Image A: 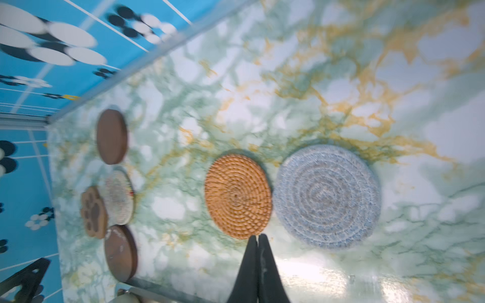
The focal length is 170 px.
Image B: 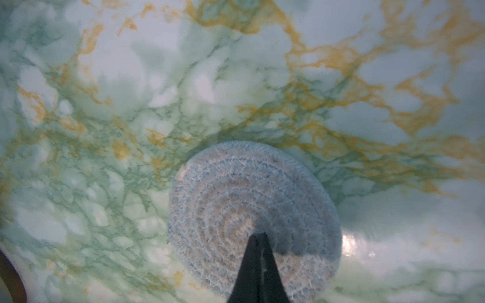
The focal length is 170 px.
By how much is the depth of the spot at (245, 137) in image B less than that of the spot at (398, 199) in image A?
6.4 cm
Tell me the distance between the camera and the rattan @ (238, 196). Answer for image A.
around 22.4 cm
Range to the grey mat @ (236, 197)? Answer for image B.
around 9.3 cm
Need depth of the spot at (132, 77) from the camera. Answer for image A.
around 33.0 cm
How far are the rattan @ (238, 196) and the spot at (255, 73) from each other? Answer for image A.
around 15.1 cm
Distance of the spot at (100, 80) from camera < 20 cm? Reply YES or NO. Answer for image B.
YES
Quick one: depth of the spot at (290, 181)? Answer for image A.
around 19.3 cm
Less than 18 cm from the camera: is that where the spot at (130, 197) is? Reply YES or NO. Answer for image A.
NO
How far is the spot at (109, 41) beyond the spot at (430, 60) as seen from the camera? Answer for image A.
around 16.2 cm
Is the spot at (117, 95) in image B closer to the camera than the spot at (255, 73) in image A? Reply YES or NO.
YES
